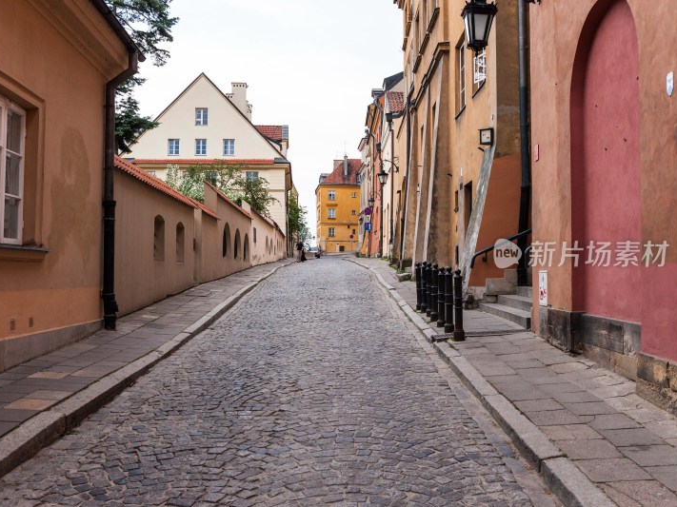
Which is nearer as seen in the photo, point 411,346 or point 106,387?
point 106,387

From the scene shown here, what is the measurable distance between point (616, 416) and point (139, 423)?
12.6 ft

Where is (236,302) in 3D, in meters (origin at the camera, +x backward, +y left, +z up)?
(-14.22, 2.33, -1.11)

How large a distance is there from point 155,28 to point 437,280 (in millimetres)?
11310

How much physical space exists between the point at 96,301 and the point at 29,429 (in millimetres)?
4801

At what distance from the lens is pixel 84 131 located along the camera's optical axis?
8.57 m

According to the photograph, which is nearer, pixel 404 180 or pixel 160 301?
pixel 160 301

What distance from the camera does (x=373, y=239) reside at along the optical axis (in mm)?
49737

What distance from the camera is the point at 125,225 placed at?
10735 mm

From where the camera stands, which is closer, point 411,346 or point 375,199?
point 411,346

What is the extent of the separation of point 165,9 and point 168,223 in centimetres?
636

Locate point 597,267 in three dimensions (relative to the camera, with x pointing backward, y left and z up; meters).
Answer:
(-7.13, -2.93, -0.16)

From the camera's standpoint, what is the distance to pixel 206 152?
48331 mm

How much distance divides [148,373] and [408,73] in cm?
2271

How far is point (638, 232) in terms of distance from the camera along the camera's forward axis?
247 inches

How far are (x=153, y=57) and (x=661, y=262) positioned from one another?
15.8 metres

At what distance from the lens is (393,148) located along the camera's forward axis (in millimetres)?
33204

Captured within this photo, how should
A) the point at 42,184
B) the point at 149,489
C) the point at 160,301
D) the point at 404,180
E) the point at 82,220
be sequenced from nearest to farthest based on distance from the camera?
the point at 149,489 < the point at 42,184 < the point at 82,220 < the point at 160,301 < the point at 404,180

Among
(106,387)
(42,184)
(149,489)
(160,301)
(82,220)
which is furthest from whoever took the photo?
(160,301)

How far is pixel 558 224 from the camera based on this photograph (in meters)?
7.94

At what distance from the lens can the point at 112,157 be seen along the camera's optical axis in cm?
943

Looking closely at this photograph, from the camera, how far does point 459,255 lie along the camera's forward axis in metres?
15.2

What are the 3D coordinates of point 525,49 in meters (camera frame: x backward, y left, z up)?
(-11.29, -3.35, 3.66)
